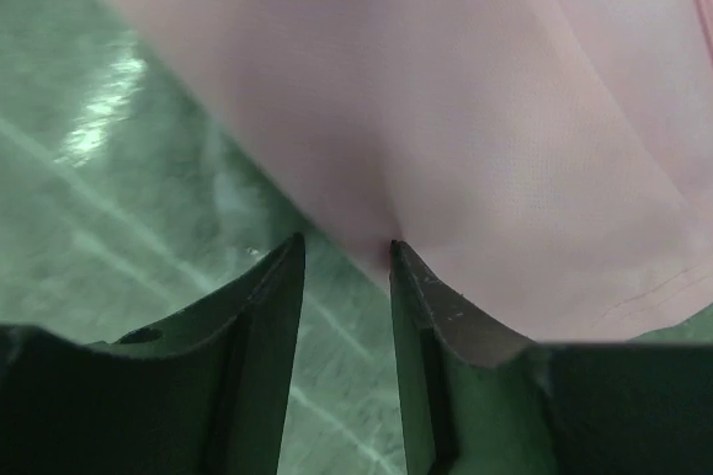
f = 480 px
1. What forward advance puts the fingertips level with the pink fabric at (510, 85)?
approx. 1.3 in
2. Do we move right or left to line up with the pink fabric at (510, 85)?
right
